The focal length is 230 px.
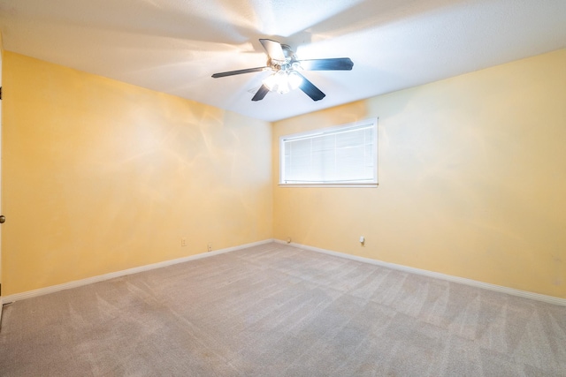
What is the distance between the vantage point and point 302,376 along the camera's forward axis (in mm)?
1365

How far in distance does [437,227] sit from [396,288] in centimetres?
97

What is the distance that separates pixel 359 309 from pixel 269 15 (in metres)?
2.63

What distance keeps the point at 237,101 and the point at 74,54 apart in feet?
6.10

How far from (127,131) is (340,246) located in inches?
138

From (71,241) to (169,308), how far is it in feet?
4.88

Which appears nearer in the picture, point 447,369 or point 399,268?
point 447,369

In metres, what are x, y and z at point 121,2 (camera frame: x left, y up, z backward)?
(1.17, 1.35, -1.63)

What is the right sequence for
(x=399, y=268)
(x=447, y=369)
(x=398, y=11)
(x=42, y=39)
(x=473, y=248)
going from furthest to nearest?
(x=399, y=268) > (x=473, y=248) > (x=42, y=39) > (x=398, y=11) > (x=447, y=369)

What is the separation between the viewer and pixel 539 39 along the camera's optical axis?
2.03m

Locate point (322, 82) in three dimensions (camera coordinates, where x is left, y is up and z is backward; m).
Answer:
(-0.50, 1.35, -2.87)

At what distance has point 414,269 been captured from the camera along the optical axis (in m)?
3.01

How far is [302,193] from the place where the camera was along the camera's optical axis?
168 inches

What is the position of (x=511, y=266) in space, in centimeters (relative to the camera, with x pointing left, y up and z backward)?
(-243, -83, -241)

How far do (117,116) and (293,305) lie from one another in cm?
308

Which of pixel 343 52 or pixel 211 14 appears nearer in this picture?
pixel 211 14

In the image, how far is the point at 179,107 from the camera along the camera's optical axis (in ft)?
11.2

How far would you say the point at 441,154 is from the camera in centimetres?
282

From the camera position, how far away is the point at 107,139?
279 centimetres

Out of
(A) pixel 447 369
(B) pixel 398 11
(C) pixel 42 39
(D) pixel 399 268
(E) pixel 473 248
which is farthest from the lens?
(D) pixel 399 268

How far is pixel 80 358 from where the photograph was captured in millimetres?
1513

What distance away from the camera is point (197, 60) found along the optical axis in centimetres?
237
